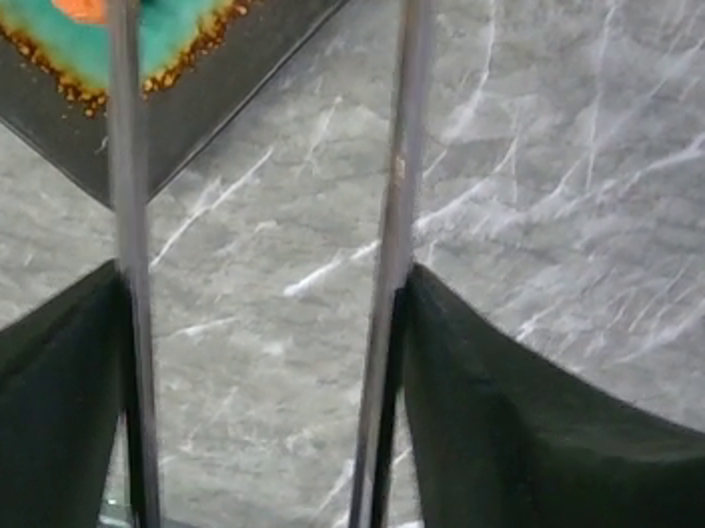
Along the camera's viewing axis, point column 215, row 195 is 265 mm out.
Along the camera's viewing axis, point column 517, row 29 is 228 mm out.
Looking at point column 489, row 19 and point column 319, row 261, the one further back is point column 319, row 261.
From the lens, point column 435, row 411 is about 113 mm away.
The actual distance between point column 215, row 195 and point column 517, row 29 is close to 112 mm.
